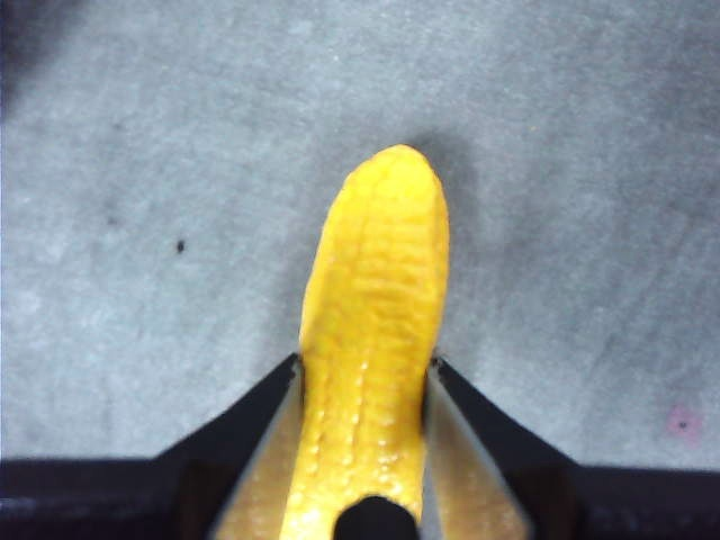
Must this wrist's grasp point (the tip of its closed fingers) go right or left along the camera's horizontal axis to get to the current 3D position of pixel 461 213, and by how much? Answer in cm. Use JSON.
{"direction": "right", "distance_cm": 2.8}

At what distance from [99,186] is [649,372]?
0.179m

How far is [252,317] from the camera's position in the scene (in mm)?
161

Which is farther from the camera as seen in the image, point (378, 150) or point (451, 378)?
point (378, 150)

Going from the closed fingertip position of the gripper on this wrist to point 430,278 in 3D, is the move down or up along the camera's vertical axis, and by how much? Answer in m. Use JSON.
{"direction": "up", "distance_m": 0.024}

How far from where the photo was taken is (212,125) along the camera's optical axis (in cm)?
16.0

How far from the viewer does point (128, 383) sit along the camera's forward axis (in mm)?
167

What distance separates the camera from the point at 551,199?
15.0cm

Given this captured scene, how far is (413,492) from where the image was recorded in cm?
11.6

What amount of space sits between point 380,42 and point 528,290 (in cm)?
8.7

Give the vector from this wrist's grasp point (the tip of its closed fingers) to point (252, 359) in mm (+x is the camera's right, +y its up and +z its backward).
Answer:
(-37, -3, -28)

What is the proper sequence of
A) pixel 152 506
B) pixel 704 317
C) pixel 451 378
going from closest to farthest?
pixel 152 506, pixel 451 378, pixel 704 317

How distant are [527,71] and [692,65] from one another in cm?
4.6

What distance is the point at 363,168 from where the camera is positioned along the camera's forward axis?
13.0 cm

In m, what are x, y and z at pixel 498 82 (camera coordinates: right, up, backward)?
(0.038, 0.055, -0.150)

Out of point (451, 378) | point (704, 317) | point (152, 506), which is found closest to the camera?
point (152, 506)

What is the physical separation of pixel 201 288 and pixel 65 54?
3.45 inches

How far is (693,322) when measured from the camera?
147mm

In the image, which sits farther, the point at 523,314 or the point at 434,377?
the point at 523,314

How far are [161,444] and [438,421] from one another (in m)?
0.104

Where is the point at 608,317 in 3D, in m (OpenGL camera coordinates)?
(0.070, -0.015, -0.150)

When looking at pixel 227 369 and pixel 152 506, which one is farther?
pixel 227 369

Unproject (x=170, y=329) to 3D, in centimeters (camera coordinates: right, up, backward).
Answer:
(-6.4, -2.0, -16.5)

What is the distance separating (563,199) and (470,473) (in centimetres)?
9.0

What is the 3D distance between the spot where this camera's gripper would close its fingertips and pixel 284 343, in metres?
0.038

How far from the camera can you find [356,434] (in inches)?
4.51

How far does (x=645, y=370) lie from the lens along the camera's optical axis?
149mm
